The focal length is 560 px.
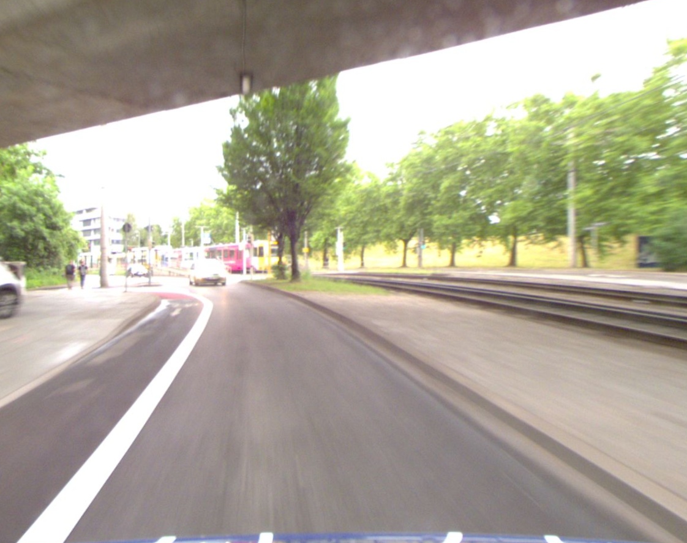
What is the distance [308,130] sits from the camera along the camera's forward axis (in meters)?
24.9

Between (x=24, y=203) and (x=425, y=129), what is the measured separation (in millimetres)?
44686

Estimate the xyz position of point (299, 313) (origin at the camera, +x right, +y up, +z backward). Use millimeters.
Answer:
(-1275, -1105, -14610)

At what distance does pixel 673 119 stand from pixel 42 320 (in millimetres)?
36942

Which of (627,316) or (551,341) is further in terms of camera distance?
(627,316)

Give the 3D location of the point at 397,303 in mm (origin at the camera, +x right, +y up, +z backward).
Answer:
(1395, -909, -16545)

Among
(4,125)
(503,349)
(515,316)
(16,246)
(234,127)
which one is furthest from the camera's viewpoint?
(16,246)

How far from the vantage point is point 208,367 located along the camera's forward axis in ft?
26.0

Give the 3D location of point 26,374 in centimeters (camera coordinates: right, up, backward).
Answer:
(-440, -143, -717)

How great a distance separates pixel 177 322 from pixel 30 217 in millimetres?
32396

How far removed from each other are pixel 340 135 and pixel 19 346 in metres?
16.7

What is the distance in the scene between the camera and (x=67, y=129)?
1954cm

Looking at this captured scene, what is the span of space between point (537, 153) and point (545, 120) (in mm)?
5262

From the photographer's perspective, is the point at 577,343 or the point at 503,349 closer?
the point at 503,349

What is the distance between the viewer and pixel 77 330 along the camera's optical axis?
36.1ft

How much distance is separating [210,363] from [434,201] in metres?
50.5

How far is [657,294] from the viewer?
19300 mm

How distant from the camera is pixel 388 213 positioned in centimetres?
7065

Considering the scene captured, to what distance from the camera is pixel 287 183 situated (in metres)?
26.4

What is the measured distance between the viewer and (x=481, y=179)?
53.3 metres

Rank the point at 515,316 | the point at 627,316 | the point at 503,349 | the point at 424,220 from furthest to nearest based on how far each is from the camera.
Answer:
the point at 424,220
the point at 515,316
the point at 627,316
the point at 503,349

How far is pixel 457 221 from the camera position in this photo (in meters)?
54.6

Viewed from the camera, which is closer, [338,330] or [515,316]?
[338,330]
